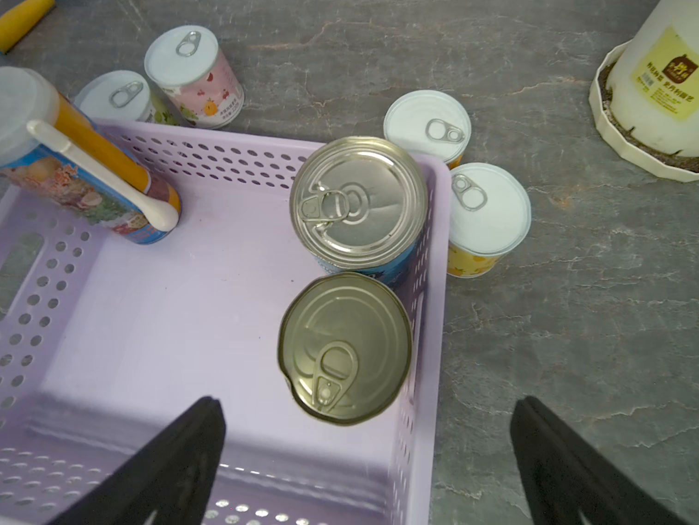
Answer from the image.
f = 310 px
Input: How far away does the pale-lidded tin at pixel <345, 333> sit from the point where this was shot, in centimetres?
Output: Close to 17.0 centimetres.
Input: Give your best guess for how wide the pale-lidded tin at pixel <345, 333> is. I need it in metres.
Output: That'd be about 0.073 metres.
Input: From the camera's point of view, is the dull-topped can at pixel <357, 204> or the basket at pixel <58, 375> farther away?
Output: The basket is further away.
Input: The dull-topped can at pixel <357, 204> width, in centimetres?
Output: Looks like 8.5 centimetres.
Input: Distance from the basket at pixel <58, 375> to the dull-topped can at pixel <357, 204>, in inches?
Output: That's roughly 12.0 inches.
